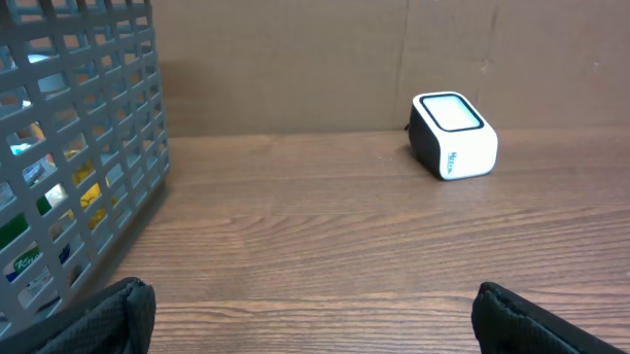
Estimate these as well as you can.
distance camera to pixel (361,311): 28.5 centimeters
camera distance pixel (266,169) minus pixel (19,210): 30.9 centimeters
straight-line distance pixel (276,101) to pixel (182,121): 17.9 centimeters
farther item, pixel (172,339) vs pixel (182,121): pixel (182,121)
nearer item, pixel (407,222) vs pixel (276,101): pixel (407,222)
range pixel (19,210) to pixel (172,339): 14.3 centimeters
3D dist pixel (361,311) to pixel (407,222): 13.8 centimeters
